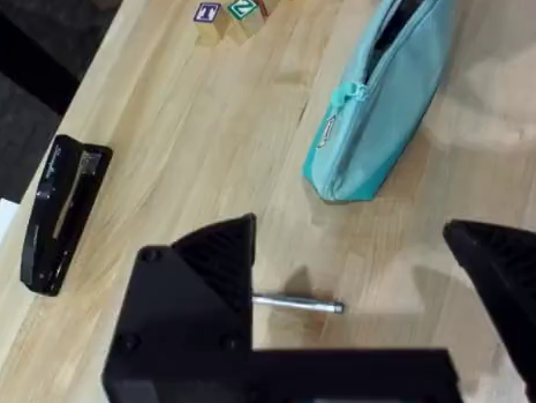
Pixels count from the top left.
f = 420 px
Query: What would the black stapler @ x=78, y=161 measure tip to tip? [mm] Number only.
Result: 169
